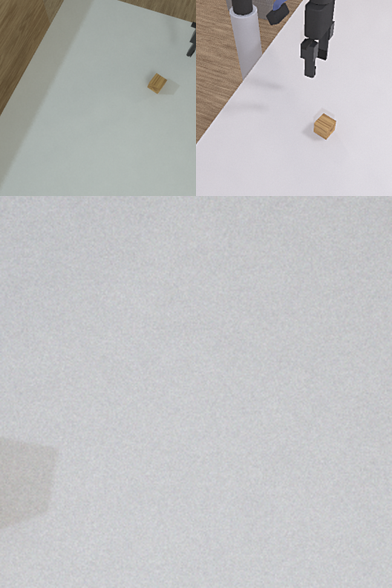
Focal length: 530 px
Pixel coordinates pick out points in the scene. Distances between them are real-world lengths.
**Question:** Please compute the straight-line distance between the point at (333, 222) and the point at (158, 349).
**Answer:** Around 7.5 cm.

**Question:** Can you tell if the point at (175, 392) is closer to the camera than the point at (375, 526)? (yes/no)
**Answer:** yes

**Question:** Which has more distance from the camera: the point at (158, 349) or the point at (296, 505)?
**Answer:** The more distant is the point at (296, 505).

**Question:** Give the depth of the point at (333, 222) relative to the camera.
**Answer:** That's 19.4 cm.

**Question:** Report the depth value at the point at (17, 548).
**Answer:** 24.1 cm or so.

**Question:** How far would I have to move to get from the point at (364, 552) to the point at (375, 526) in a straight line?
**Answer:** Looks like 1.6 cm.

